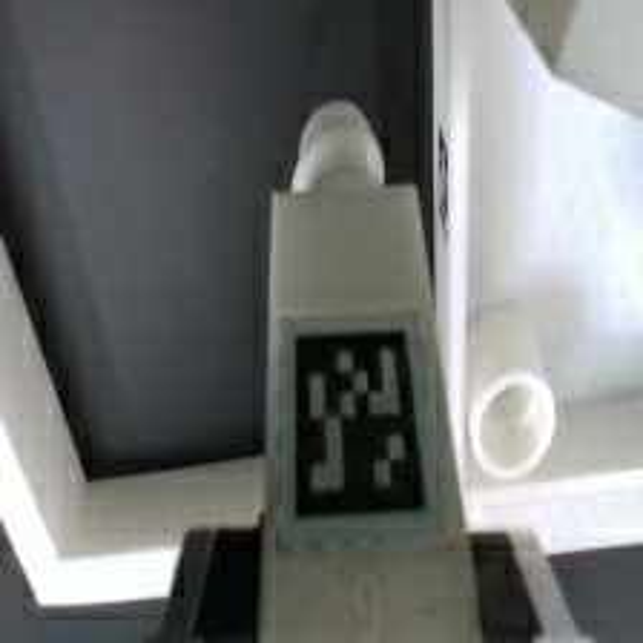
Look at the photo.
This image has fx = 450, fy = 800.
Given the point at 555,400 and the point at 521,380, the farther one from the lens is the point at 555,400.
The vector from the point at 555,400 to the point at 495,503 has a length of 42 mm.
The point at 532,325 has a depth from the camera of 198 mm.
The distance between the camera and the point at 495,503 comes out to 197 mm.
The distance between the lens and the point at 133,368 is 222 mm.
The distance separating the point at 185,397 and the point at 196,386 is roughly 8 mm.
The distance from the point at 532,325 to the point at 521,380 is 29 mm.
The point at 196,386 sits 224 mm from the camera.
